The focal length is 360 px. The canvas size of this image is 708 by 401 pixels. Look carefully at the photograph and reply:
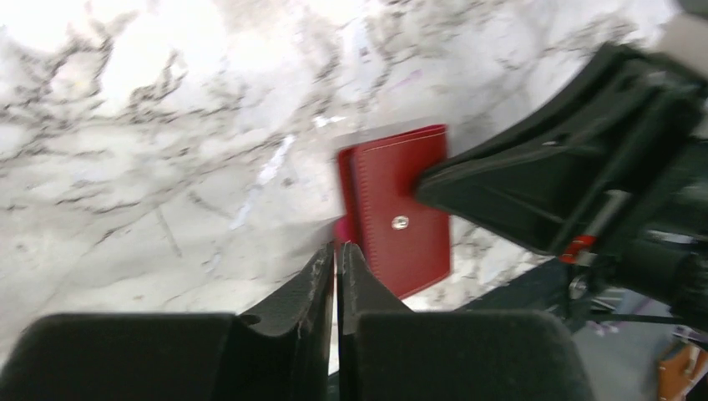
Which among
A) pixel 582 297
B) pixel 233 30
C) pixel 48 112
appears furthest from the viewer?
pixel 582 297

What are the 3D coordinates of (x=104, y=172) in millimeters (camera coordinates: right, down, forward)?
(-110, -14, 156)

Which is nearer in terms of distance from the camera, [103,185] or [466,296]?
[103,185]

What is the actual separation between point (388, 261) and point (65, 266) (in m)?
0.17

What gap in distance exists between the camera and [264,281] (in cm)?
21.0

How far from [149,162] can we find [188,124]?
2.4cm

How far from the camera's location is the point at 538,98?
28.8 cm

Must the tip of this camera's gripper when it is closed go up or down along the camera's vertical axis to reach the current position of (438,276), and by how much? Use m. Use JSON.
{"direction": "down", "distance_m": 0.032}

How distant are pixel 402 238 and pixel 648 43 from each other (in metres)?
0.33

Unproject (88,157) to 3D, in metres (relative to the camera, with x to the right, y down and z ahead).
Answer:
(-0.114, -0.020, 0.152)

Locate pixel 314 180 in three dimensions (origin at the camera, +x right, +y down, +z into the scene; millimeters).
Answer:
(-25, -14, 208)

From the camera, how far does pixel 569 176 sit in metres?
0.18

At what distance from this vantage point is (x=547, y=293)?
1.249 ft

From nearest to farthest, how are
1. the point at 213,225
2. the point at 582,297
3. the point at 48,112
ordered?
the point at 48,112 < the point at 213,225 < the point at 582,297

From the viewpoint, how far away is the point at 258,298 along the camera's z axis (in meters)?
0.21

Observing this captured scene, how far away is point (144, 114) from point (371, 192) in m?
0.12

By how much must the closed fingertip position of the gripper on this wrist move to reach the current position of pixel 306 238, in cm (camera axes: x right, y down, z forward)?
(-2.3, 0.1, 6.7)

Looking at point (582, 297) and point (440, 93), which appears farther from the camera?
point (582, 297)

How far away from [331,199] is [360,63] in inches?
3.11

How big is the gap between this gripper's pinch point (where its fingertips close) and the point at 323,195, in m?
0.07

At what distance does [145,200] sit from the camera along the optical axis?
167 millimetres

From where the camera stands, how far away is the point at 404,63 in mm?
217

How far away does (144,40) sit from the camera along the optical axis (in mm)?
150

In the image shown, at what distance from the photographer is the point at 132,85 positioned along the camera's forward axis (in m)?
0.15

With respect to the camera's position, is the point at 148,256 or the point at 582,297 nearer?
the point at 148,256

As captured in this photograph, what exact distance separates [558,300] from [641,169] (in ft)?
0.92

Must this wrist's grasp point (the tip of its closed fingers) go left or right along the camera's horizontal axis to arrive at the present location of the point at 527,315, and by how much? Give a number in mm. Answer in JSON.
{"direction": "right", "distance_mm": 24}
